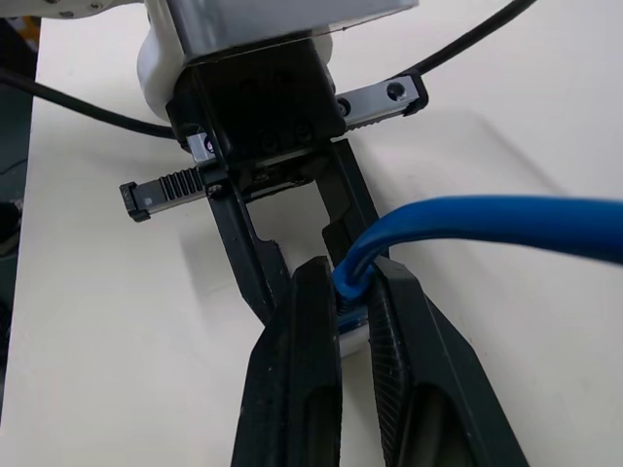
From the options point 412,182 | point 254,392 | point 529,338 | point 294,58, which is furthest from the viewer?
point 412,182

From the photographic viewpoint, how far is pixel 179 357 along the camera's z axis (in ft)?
0.484

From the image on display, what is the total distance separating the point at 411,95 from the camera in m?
0.126

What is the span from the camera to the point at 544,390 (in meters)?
0.131

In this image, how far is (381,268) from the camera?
0.082m

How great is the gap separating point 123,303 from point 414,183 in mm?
139

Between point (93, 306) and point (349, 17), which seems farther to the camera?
point (93, 306)

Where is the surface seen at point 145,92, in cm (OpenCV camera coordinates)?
(-4.9, -4.3, 11.5)

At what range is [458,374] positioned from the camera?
0.061 meters

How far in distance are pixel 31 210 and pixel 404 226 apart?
0.200 m

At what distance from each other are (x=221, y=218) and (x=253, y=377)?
0.066m

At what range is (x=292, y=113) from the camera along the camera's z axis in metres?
0.108

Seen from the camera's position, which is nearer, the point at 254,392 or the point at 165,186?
the point at 254,392

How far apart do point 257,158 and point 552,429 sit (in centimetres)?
12.9

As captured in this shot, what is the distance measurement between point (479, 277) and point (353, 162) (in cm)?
7.3

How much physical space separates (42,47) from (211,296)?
22.9cm

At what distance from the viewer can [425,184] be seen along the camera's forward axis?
0.179m

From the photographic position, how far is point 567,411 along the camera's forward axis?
0.128 m

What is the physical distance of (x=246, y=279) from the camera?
11.6 centimetres

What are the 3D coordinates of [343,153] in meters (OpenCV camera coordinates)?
(0.011, -0.026, 0.123)

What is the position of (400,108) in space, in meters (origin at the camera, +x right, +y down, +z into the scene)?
(0.031, -0.043, 0.129)

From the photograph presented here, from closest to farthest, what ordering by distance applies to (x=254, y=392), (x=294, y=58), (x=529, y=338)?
(x=254, y=392) → (x=294, y=58) → (x=529, y=338)

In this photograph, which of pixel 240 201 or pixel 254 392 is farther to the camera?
pixel 240 201
